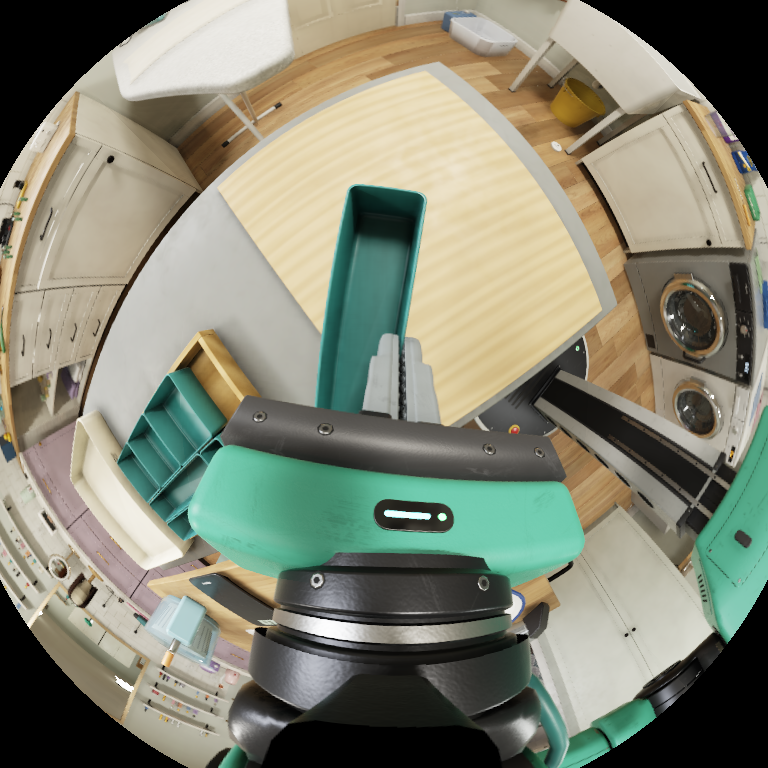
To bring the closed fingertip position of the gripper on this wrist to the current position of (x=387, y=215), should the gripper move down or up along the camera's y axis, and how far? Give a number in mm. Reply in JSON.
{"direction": "up", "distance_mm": 103}

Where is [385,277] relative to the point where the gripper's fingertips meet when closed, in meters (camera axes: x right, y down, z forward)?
(-0.008, -0.056, 0.016)

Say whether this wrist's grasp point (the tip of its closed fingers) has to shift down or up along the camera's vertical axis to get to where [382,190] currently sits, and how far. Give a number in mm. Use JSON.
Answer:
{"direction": "up", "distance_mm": 96}

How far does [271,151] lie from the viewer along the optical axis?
0.207 m

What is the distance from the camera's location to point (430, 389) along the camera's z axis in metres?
0.117

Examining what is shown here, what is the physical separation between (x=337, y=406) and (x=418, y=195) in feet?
0.537

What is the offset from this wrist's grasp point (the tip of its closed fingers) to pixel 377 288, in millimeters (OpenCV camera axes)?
(-14, -48, 18)

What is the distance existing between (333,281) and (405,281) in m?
0.058

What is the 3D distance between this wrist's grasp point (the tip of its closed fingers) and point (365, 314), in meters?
0.044

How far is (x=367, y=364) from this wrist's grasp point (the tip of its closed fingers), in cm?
4.0

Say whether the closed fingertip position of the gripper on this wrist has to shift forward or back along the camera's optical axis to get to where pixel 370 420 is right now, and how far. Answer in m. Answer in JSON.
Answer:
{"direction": "back", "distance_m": 0.085}

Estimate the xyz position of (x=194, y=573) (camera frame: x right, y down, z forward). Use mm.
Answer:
(-447, 447, 378)

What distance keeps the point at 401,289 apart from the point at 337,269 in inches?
2.12

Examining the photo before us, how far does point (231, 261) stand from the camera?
255 mm

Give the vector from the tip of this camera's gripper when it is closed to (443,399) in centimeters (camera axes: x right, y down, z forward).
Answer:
(6.0, 4.0, 13.3)

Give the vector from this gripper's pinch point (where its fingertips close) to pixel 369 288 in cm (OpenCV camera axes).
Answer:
(-2.0, -4.8, 1.8)

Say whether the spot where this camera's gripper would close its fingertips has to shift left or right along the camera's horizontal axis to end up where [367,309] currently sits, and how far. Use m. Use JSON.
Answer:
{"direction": "left", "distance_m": 0.021}

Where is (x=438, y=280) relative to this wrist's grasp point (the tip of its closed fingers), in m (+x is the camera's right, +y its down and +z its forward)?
(0.049, -0.089, 0.096)

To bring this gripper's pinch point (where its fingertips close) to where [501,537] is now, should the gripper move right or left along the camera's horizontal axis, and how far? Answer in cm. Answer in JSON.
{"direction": "right", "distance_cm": 1.9}

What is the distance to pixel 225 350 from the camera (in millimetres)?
279
